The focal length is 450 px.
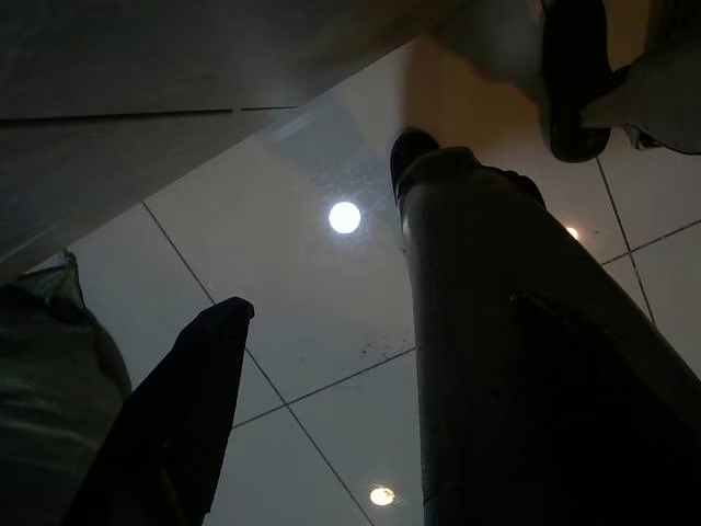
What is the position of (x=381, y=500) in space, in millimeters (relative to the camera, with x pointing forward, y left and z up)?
(763, -49, -406)

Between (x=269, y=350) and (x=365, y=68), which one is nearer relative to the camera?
(x=365, y=68)

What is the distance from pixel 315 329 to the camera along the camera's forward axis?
656 millimetres

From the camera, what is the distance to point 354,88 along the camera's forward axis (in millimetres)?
535

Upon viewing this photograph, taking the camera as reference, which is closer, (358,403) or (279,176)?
(279,176)

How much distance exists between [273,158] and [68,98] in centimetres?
46.5

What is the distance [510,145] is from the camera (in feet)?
1.821

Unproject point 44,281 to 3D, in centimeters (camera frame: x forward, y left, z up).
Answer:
(64.5, 45.1, -2.4)

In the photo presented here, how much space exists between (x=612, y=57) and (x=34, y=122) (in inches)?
22.64

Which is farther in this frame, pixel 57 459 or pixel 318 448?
pixel 318 448

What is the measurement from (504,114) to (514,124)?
0.70 inches

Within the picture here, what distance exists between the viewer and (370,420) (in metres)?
0.707

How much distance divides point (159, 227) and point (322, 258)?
0.227 meters

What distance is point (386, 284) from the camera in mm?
629

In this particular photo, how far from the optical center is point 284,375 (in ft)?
2.243

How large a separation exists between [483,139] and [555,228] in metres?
0.418

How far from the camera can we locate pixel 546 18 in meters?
0.494

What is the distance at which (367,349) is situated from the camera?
0.665 metres

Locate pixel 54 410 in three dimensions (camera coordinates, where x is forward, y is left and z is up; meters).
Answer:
(0.622, 0.421, -0.205)

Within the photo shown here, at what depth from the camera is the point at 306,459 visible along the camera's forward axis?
2.428ft

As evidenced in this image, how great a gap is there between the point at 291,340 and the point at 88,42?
1.936 ft
